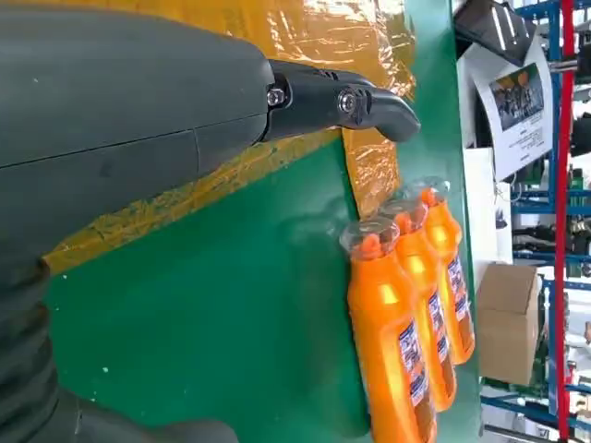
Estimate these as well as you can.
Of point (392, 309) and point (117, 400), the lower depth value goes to point (117, 400).
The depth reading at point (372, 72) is 17.6 inches.
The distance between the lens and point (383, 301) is 15.2 inches.
